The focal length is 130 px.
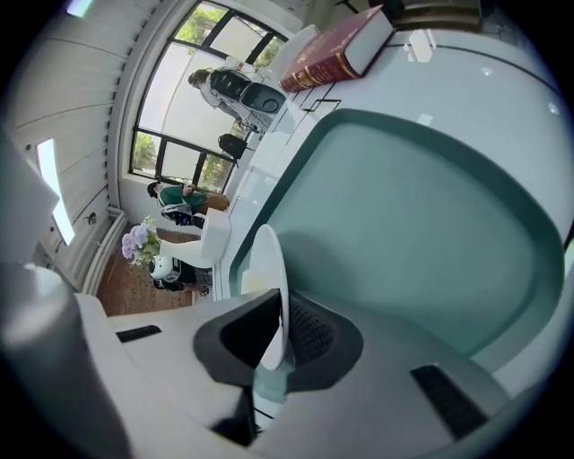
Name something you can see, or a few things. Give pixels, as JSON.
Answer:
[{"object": "placemat", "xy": [421, 223]}]

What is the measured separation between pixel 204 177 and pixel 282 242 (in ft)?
10.37

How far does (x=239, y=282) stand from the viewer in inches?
10.24

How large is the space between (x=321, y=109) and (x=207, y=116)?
2876 millimetres

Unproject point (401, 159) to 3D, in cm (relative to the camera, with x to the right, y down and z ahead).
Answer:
(8.7, -5.1, 7.7)

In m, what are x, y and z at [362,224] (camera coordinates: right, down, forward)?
(0.060, -0.002, 0.097)

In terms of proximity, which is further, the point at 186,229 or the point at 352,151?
the point at 186,229

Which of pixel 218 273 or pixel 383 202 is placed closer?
pixel 383 202

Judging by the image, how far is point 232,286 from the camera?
26.0 cm

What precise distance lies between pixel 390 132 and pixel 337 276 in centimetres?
13.1

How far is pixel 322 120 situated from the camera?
137 millimetres

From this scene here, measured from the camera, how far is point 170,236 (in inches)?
109.14

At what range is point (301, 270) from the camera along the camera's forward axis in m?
0.14

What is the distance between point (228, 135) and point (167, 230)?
107.53 inches

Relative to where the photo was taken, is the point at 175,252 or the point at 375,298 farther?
the point at 175,252

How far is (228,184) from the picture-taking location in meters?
2.71

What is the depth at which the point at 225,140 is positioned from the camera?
2.07 m

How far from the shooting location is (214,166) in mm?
2503
